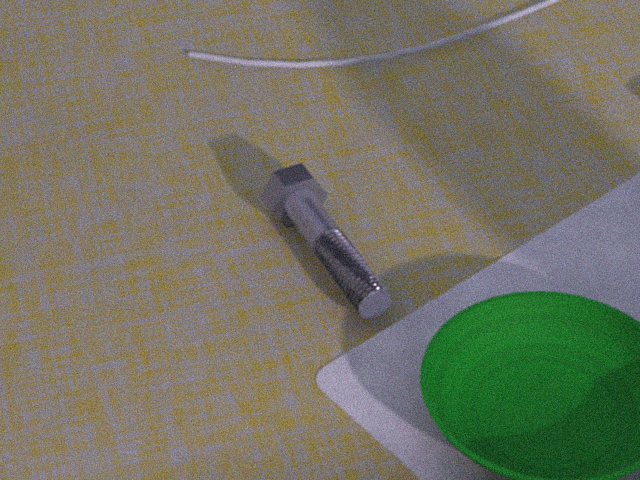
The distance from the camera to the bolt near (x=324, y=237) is 74.5 cm.
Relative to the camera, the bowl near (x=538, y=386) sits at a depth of 68.3 cm.
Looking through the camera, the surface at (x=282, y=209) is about 77.5 cm away.
